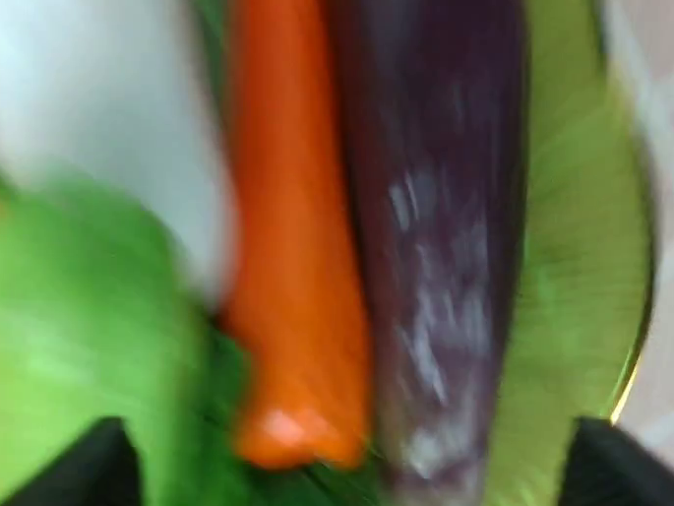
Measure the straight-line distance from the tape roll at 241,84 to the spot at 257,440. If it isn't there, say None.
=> None
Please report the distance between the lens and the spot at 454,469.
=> 20.7 centimetres.
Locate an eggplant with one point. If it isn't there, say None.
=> 438,192
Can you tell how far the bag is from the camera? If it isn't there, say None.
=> None
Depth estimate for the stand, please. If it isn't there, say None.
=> None
